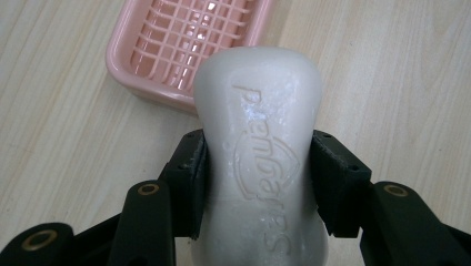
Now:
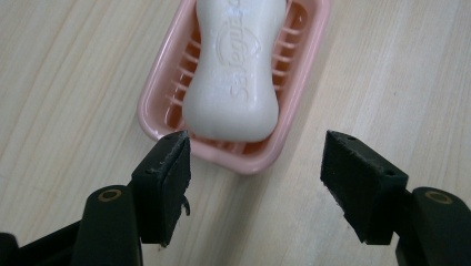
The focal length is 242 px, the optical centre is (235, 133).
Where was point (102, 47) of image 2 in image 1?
[74, 10]
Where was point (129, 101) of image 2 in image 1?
[102, 60]
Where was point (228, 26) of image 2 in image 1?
moved
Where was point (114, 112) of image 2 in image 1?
[88, 71]
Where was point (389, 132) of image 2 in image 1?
[346, 80]
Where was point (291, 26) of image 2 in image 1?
out of view
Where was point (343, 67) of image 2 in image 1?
[303, 21]
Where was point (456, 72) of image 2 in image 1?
[404, 24]
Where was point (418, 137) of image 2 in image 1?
[372, 84]
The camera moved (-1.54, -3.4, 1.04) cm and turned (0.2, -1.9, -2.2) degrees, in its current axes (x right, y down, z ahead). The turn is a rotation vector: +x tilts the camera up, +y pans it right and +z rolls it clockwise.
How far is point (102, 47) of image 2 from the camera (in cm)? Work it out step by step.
In image 1: (74, 10)
Lens distortion: small
Corrected for the turn = (74, 10) rotated by (-0.2, 1.9, 2.2) degrees = (90, 8)
Disparity in y = 8 − 47 = -39 px
Pixels from centre = 8 − 133 = -125 px
Depth = (focal length × move down − pixels from centre × move ahead) / disparity = (242 × (-3.4) − (-125) × 1.04) / (-39) = (-822.8 − (-130)) / (-39) = -692.8 / (-39) = 17.8 cm
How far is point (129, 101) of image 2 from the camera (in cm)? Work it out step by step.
In image 1: (102, 60)
Lens distortion: small
Corrected for the turn = (102, 60) rotated by (-0.2, 1.9, 2.2) degrees = (115, 57)
Disparity in y = 57 − 101 = -44 px
Pixels from centre = 57 − 133 = -76 px
Depth = (focal length × move down − pixels from centre × move ahead) / disparity = (242 × (-3.4) − (-76) × 1.04) / (-44) = (-822.8 − (-79.04)) / (-44) = -743.76 / (-44) = 16.9 cm
